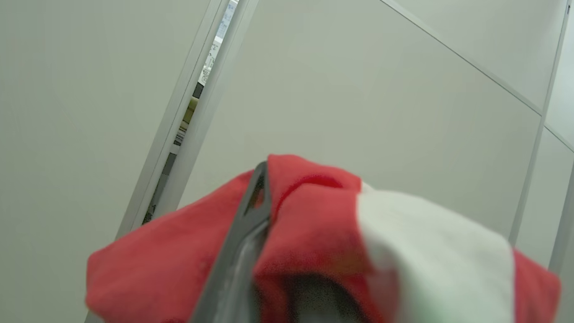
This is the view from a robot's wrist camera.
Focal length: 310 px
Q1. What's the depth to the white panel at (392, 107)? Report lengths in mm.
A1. approx. 735 mm

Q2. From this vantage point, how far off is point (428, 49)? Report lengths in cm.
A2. approx. 76.1 cm

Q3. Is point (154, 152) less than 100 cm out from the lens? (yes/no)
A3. yes

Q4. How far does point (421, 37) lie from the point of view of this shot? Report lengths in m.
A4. approx. 0.746 m

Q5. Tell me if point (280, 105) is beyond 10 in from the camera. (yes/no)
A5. yes

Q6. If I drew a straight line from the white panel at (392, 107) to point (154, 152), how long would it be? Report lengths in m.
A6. approx. 0.541 m

